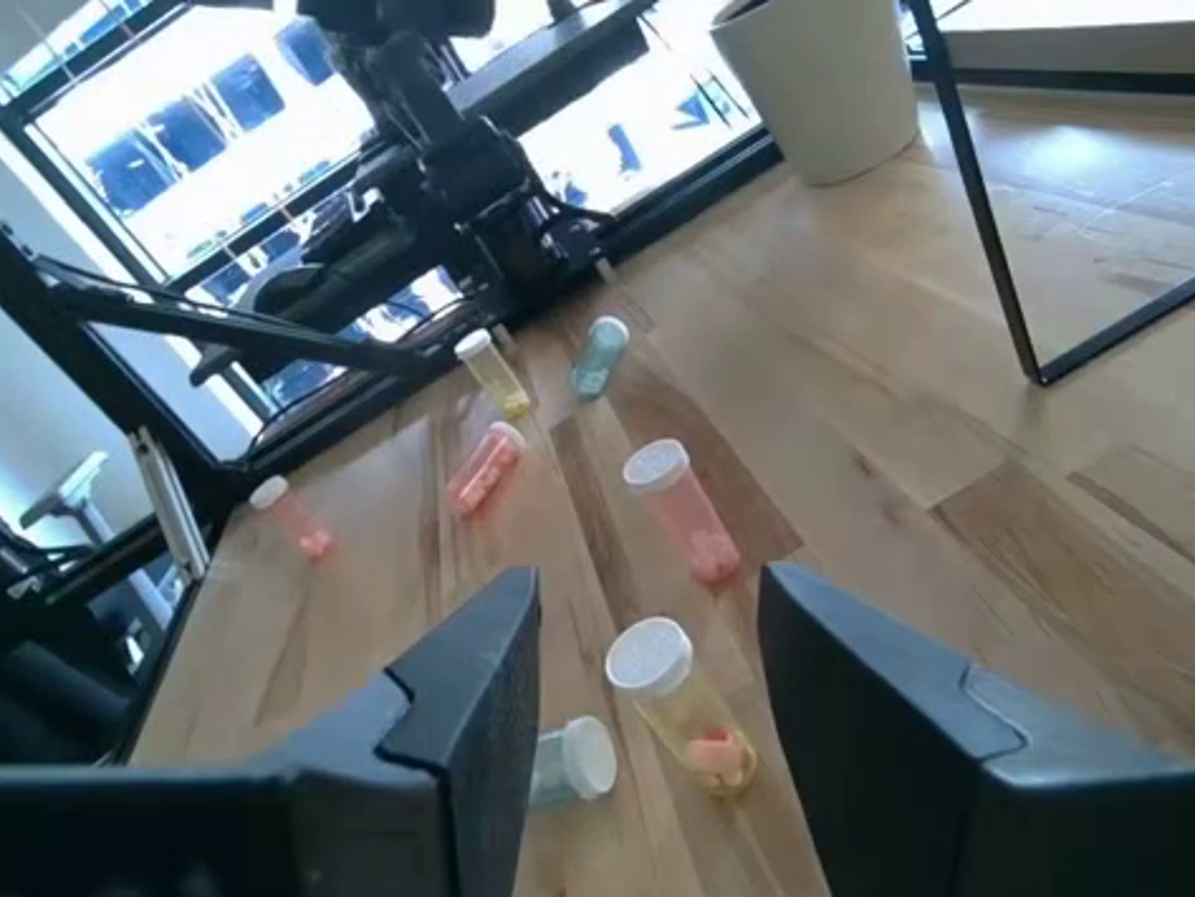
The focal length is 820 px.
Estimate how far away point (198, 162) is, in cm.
346.0
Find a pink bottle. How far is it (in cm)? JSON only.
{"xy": [685, 514], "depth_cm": 33.5}
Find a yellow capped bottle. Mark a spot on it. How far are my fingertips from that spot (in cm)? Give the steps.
Where the fingertips would meet: at (665, 596), depth ≈ 10.9 cm
Yellow capped bottle: at (675, 701), depth ≈ 24.9 cm
Ahead = object depth - fingertip depth = 24.9 - 10.9 = 14.0 cm
Right of the fingertips ≈ 1.7 cm
Down from the fingertips ≈ 5.6 cm
Straight-line distance = √(ahead² + right² + down²) = √(14.0² + 1.7² + 5.6²) = 15.2 cm
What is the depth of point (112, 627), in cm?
145.2
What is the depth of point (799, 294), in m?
0.520
